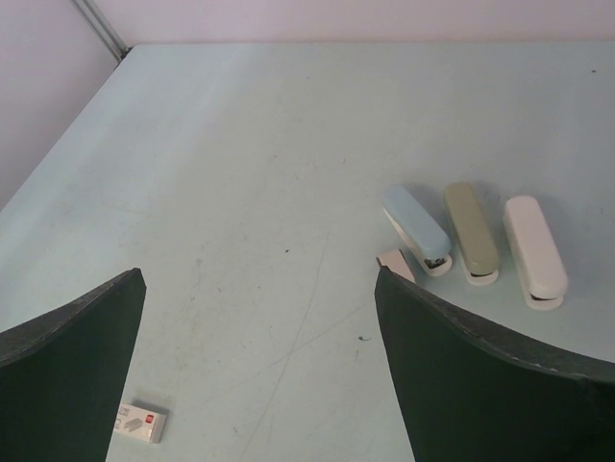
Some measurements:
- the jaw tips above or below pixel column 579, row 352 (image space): above
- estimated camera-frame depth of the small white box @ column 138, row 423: 446 millimetres
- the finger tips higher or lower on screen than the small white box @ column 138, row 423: higher
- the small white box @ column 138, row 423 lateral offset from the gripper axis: 133 millimetres to the left
